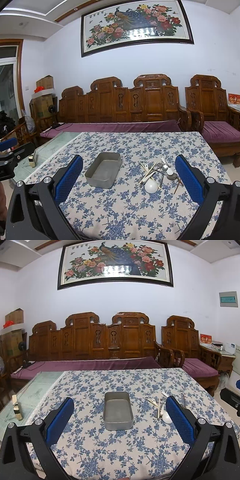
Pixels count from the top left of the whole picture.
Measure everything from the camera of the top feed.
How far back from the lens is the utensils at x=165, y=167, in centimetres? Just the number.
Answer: 47.0
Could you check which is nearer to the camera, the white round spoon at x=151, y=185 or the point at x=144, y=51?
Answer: white round spoon at x=151, y=185
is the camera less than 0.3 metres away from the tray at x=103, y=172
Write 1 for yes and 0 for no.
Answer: 0
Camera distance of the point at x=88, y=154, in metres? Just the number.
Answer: 0.697
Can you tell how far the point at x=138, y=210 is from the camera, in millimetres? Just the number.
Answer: 296
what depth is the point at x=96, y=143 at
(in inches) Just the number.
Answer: 33.0
